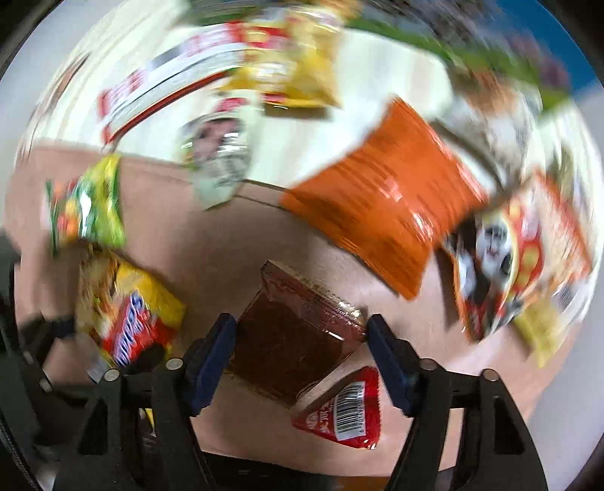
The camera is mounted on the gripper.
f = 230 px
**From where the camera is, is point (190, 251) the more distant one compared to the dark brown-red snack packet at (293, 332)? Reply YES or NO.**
YES

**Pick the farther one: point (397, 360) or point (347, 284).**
Point (347, 284) is farther.

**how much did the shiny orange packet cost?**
can't tell what it cost from the photo.

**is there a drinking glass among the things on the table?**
no, there's no drinking glass there.

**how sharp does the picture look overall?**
a bit soft and blurry

